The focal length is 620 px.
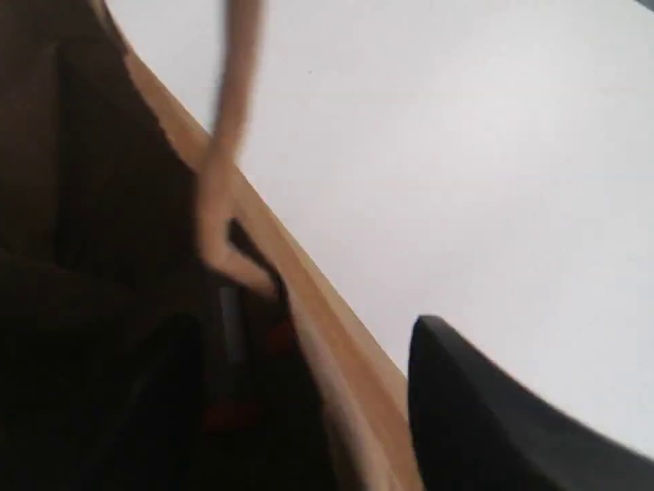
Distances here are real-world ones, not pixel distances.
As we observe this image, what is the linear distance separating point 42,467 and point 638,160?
369mm

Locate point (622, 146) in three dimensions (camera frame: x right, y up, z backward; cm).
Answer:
(17.1, 5.7, -36.5)

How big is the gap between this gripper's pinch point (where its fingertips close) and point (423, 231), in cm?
25.7

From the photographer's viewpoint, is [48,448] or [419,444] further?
[419,444]

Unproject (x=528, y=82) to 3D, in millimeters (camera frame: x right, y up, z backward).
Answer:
(124, 101, -383)

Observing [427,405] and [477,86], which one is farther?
[477,86]

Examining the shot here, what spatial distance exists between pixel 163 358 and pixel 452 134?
0.32 metres

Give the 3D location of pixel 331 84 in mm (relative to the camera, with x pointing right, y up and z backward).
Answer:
(3, 105, -402)

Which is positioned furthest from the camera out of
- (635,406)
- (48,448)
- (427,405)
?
(635,406)

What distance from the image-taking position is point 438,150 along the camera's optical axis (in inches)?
14.99

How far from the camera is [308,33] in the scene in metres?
0.41

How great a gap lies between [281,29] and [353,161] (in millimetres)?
111

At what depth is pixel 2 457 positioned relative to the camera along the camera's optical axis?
6.8 cm

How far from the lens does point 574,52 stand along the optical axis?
0.38m

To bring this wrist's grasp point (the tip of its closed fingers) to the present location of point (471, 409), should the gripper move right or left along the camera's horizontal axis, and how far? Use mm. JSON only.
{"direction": "right", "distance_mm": 24}

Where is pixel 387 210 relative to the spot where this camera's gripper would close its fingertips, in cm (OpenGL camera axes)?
(4.1, 4.4, -25.4)

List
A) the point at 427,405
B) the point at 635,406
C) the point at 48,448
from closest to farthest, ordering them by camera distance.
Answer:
1. the point at 48,448
2. the point at 427,405
3. the point at 635,406

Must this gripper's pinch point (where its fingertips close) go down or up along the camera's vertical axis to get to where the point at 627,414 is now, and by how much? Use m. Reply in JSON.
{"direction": "down", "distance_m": 0.064}

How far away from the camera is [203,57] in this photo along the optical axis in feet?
1.38

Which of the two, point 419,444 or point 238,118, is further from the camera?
point 238,118

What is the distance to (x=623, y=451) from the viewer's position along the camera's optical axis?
0.245 feet

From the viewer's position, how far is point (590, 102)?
0.37 m

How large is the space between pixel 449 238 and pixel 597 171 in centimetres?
9.2

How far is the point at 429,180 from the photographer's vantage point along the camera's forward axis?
14.83 inches

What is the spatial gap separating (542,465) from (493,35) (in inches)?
14.58

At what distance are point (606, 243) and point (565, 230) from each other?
2.2cm

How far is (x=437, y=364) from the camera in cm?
10.1
